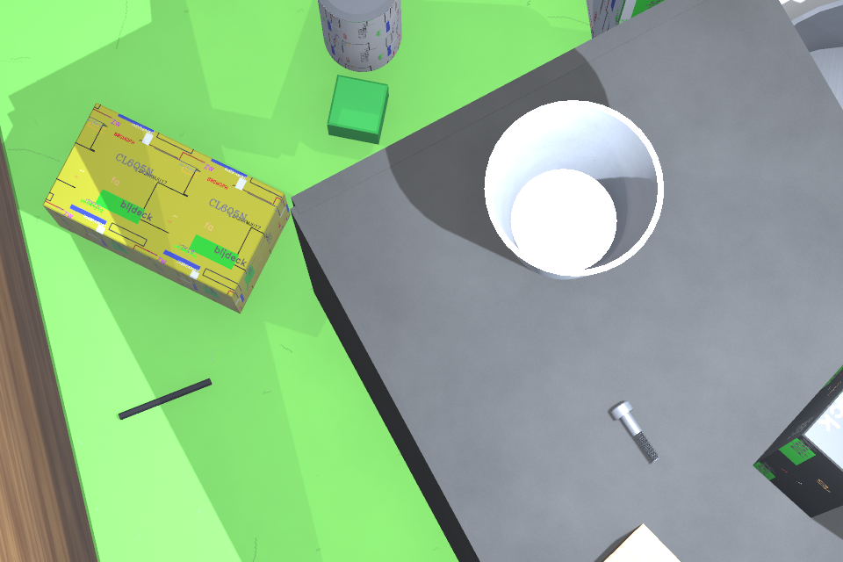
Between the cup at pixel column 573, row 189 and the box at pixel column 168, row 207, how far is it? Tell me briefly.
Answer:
~0.33 m
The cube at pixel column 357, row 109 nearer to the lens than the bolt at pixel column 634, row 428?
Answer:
no
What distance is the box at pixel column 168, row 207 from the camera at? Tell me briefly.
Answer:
The box at pixel column 168, row 207 sits about 1.52 m away.
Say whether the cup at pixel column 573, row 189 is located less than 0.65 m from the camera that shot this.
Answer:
no
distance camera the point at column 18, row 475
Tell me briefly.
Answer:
Estimated at 1.46 m.
